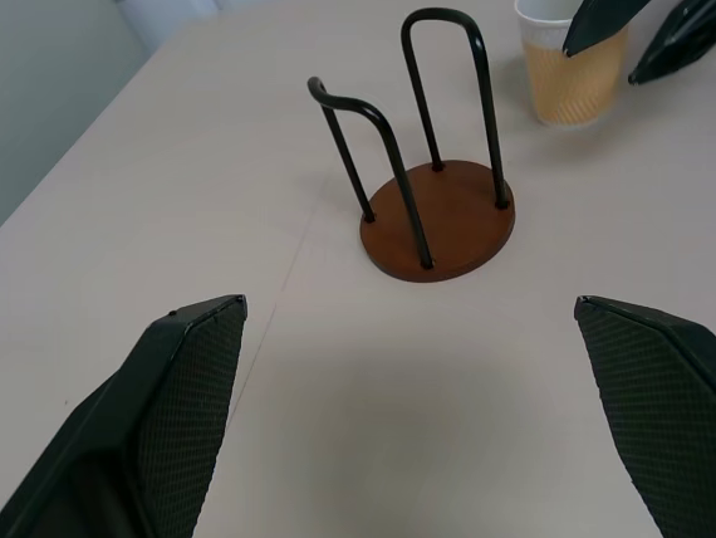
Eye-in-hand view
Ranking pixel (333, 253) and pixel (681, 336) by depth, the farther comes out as pixel (333, 253).
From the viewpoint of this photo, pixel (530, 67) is 36.0cm away.
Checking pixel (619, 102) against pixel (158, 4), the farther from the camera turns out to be pixel (158, 4).
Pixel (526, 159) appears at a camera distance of 36.9cm.
